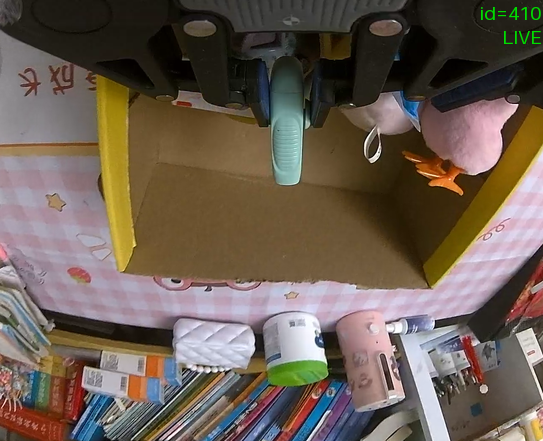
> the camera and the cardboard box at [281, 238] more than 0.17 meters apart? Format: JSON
{"result": true}
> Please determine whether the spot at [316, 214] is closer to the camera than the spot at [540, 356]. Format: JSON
{"result": true}
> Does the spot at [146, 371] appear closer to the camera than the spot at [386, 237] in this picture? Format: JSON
{"result": false}
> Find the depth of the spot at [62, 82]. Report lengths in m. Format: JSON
{"result_m": 0.203}
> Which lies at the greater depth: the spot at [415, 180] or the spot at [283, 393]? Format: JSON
{"result": "spot at [283, 393]"}
